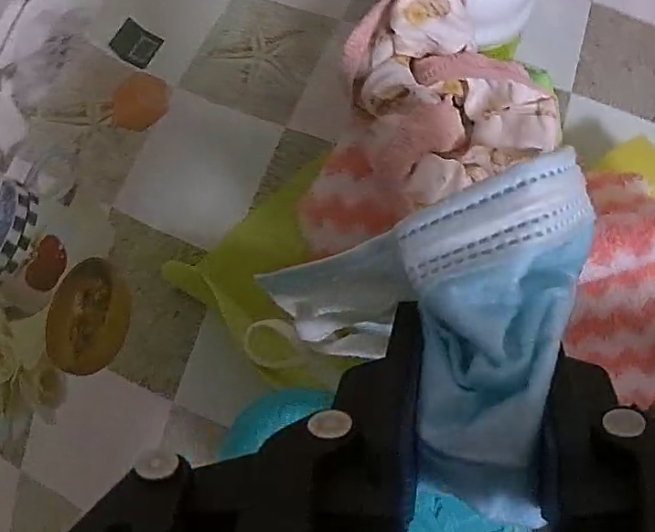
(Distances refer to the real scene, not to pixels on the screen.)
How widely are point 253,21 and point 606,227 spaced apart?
20.5cm

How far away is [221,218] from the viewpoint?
24.7cm

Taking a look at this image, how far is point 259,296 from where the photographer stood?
0.24m

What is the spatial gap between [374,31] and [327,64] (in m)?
0.10

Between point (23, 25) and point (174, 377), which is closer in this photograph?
point (174, 377)

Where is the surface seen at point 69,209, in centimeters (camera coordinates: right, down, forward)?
(-12.3, -2.1, 24.7)

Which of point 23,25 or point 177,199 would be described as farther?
point 23,25

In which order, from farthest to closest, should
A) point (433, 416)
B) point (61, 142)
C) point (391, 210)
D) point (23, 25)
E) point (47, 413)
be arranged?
point (23, 25) → point (61, 142) → point (47, 413) → point (391, 210) → point (433, 416)

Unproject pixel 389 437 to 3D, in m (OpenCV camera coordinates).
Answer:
(0.008, 0.026, 0.081)

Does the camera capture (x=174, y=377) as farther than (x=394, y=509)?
Yes

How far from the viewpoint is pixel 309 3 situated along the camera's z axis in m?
0.27

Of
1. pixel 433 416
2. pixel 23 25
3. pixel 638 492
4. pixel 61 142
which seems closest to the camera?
pixel 638 492

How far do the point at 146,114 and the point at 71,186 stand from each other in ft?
0.17

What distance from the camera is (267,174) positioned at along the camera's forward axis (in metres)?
0.25

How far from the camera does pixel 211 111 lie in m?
0.26

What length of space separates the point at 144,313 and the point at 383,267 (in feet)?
0.49

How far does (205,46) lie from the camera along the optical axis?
26.8cm

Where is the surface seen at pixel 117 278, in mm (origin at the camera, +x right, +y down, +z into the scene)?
(-95, 8, 242)

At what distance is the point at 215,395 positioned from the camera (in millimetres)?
228

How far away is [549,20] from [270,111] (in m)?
0.15

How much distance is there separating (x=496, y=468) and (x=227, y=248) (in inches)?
6.95

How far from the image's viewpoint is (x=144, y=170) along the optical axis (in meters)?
0.25

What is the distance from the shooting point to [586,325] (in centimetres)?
17.2
